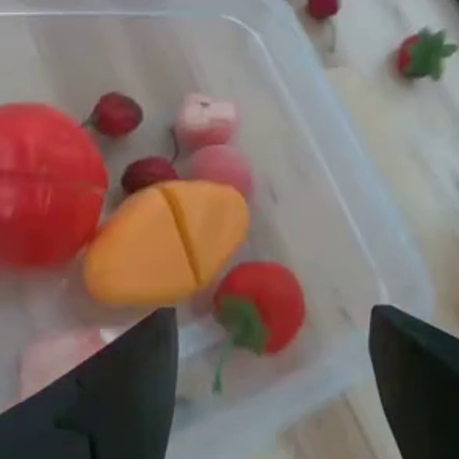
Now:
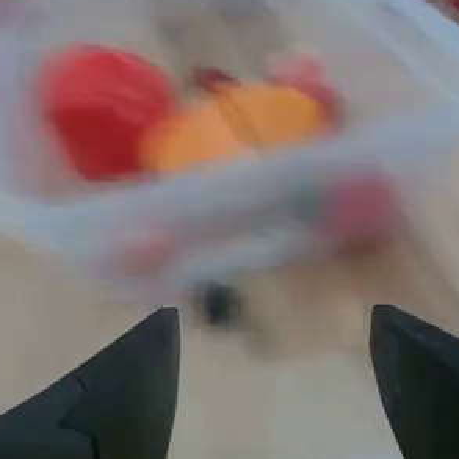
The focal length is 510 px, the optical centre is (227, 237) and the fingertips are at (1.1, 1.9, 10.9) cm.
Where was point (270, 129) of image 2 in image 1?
[208, 240]
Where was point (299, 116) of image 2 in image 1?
[233, 230]
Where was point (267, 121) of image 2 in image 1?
[202, 235]
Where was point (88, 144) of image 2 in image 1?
[15, 245]
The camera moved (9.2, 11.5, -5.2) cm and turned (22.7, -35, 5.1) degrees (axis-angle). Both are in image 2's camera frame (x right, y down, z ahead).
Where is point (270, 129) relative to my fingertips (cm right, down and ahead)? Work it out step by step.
Same point in image 1: (208, 240)
Lens distortion: small
Corrected for the turn = (208, 240) rotated by (-22.7, 35, -5.1) degrees = (590, 469)
Disparity in y = 469 - 129 = 340 px
Pixels from centre = 469 - 237 = 232 px
Depth = (focal length * move down - pixels from centre * move ahead) / disparity = (510 * 11.5 - 232 * (-5.2)) / 340 = (5865 - (-1206.4)) / 340 = 7071.4 / 340 = 20.8 cm
Right of the camera = (x - centre x) * depth / focal length = (270 - 227) * 20.8 / 510 = 1.8 cm
Down from the camera = (y - centre y) * depth / focal length = (129 - 237) * 20.8 / 510 = -4.4 cm
From the fingertips = (right, down, depth) - fingertips = (1.8, -4.4, 20.8) - (1.1, 1.9, 10.9) = (0.7, -6.3, 9.9) cm
Would closing now pinch that exact spot? no
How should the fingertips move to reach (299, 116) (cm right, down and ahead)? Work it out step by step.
Same point in image 1: (233, 230)
Lens distortion: small
Corrected for the turn = (233, 230) rotated by (-22.7, 35, -5.1) degrees = (627, 456)
Disparity in y = 456 - 116 = 340 px
Pixels from centre = 456 - 237 = 219 px
Depth = (focal length * move down - pixels from centre * move ahead) / disparity = (510 * 11.5 - 219 * (-5.2)) / 340 = (5865 - (-1138.8)) / 340 = 7003.8 / 340 = 20.6 cm
Right of the camera = (x - centre x) * depth / focal length = (299 - 227) * 20.6 / 510 = 2.9 cm
Down from the camera = (y - centre y) * depth / focal length = (116 - 237) * 20.6 / 510 = -4.9 cm
From the fingertips = (right, down, depth) - fingertips = (2.9, -4.9, 20.6) - (1.1, 1.9, 10.9) = (1.8, -6.8, 9.7) cm
Would closing now pinch that exact spot? no
